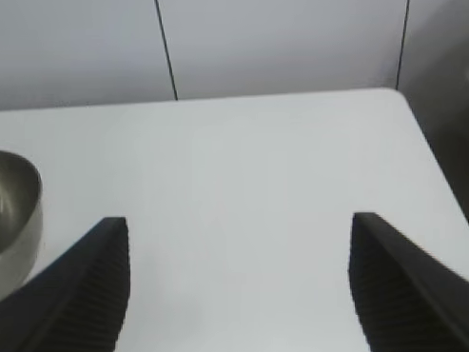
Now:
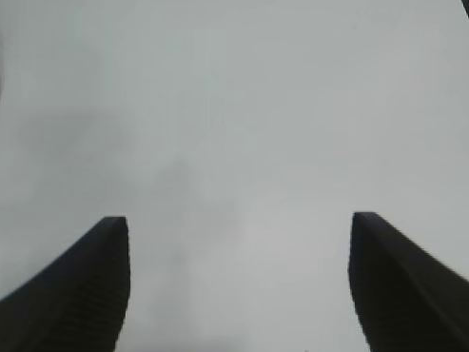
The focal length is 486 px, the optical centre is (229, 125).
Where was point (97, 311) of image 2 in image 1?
on the gripper
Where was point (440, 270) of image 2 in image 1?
on the gripper
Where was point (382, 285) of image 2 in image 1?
on the gripper
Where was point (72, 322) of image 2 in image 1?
on the gripper
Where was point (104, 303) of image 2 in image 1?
on the gripper
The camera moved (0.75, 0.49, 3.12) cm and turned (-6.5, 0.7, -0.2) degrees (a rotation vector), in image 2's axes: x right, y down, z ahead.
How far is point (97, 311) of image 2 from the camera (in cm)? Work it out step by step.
Match in image 1: it moves with the camera, so can't triangulate
Depth by eye ≈ 9.8 cm
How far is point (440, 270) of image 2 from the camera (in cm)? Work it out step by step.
Match in image 1: it moves with the camera, so can't triangulate
Depth by eye ≈ 9.0 cm
